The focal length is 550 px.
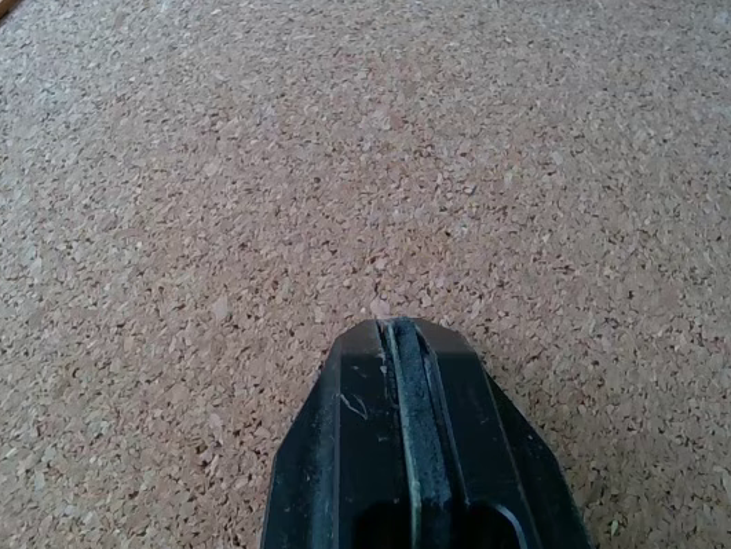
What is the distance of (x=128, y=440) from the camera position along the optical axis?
0.327 feet

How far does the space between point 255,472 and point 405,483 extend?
0.046 m

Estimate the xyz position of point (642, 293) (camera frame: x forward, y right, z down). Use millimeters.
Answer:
(113, 56, 4)

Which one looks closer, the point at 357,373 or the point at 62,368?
the point at 357,373

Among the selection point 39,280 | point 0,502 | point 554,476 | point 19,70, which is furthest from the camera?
point 19,70

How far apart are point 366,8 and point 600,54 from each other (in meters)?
0.066

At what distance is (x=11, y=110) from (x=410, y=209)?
0.113 metres

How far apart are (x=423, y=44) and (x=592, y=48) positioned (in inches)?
1.78

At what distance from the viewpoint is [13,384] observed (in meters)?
0.106

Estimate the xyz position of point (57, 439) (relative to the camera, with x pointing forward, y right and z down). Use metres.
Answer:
(0.100, -0.059, 0.032)

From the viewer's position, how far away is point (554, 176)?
12.9 cm

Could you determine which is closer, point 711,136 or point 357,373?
point 357,373

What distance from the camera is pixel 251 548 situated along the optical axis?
9.0cm

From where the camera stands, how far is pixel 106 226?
0.410 feet

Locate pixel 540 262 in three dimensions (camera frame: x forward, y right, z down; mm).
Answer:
(117, 37, -3)

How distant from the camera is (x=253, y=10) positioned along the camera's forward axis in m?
0.163

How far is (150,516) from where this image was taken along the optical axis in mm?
93

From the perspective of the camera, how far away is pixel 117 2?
0.168 metres

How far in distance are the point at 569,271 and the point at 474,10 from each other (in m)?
0.088

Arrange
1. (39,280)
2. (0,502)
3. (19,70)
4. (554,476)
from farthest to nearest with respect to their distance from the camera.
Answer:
1. (19,70)
2. (39,280)
3. (0,502)
4. (554,476)

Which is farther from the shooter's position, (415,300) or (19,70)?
(19,70)

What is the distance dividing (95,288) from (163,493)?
0.159 ft

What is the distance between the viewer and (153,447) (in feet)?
0.324
